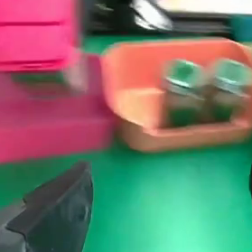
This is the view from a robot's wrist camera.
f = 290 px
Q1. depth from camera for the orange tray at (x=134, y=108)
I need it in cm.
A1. About 44 cm

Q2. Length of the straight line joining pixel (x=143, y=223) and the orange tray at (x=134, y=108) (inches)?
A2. About 7 in

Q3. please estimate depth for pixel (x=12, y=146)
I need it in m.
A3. About 0.36 m

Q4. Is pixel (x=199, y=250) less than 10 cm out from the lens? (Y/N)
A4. N

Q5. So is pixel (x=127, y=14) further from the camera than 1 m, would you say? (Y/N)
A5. N

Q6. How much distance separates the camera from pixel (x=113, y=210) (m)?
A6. About 0.34 m

